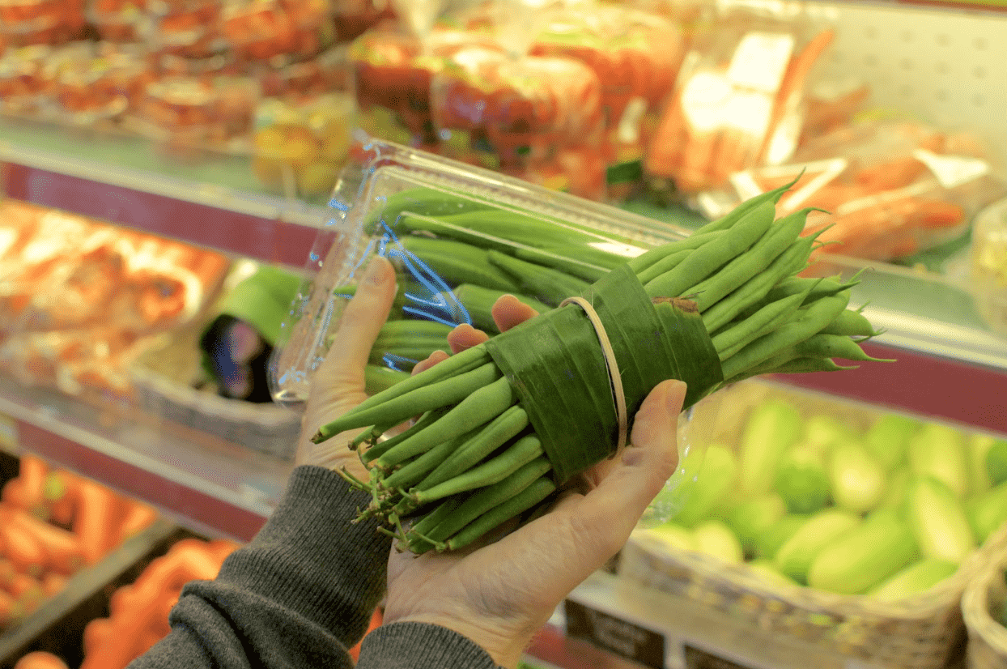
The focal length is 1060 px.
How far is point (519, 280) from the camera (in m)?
0.473
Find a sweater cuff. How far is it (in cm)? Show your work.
Location: (316, 552)
Edges: (284, 492), (360, 632)
Apparent span = √((360 - 284)² + (632 - 492)²) = 159 px
Actual span ≈ 7.7 cm
Distance from the camera = focal length × actual span / apparent span = 1060 × 7.7 / 159 = 51.3 cm
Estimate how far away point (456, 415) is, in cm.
38.9
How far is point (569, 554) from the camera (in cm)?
39.8
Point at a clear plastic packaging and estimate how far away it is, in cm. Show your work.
Location: (446, 258)
Edges: (304, 285), (681, 231)
Apparent span = √((681 - 304)² + (285 - 231)²) = 381 px
Actual span ≈ 18.0 cm
Distance from the camera = focal length × actual span / apparent span = 1060 × 18.0 / 381 = 50.1 cm
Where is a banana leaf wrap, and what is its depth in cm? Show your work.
Location: (583, 375)
Edges: (520, 405), (698, 317)
Apparent span = √((698 - 520)² + (405 - 317)²) = 199 px
Actual span ≈ 7.6 cm
Distance from the camera = focal length × actual span / apparent span = 1060 × 7.6 / 199 = 40.5 cm
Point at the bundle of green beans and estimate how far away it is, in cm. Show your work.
Location: (564, 372)
Edges: (359, 486), (813, 244)
Apparent span = √((813 - 359)² + (486 - 244)²) = 514 px
Actual span ≈ 19.7 cm
Distance from the camera = focal length × actual span / apparent span = 1060 × 19.7 / 514 = 40.6 cm
